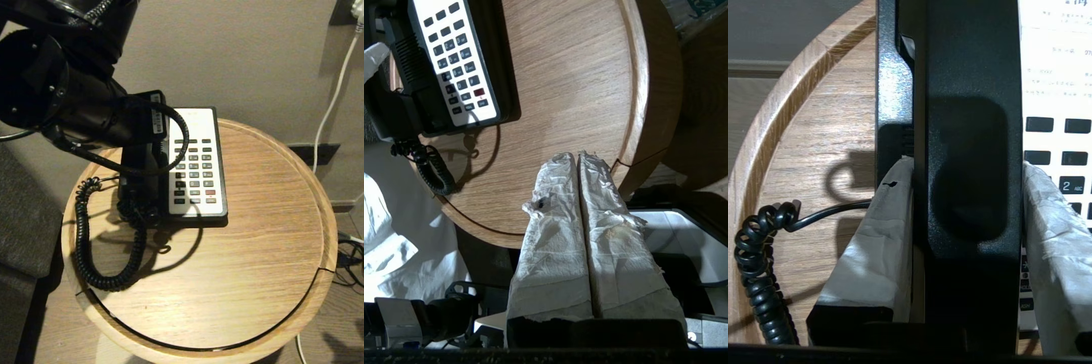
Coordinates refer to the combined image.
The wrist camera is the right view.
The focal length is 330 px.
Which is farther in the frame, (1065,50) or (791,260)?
(791,260)

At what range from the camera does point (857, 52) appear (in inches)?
8.40

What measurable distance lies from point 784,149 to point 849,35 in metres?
0.083

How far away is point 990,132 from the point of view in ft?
0.317

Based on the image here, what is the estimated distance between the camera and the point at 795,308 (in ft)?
0.740

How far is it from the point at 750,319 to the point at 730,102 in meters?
0.708

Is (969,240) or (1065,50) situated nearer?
(969,240)

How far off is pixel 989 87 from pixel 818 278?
0.593ft

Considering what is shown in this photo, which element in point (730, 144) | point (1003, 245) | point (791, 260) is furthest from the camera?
point (730, 144)

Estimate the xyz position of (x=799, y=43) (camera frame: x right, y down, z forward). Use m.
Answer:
(-0.203, -0.255, 0.627)

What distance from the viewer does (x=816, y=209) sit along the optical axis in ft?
0.720

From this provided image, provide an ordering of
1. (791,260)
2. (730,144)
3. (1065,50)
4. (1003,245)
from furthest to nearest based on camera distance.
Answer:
(730,144), (791,260), (1065,50), (1003,245)

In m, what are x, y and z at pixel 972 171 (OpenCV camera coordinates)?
(0.018, -0.003, 0.095)

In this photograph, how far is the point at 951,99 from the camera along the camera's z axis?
0.097 m

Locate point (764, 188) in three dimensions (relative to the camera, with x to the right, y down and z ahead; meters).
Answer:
(-0.091, 0.004, 0.215)

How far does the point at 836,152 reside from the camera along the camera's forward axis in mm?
218

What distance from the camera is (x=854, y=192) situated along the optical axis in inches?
8.72

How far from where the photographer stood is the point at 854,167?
0.721 feet

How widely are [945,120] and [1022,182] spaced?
0.030 m

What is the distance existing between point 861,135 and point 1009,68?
13.5 centimetres

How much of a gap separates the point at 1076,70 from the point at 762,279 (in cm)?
22.1

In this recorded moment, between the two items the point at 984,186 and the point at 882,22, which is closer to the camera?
the point at 984,186

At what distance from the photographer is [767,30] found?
1.862 ft
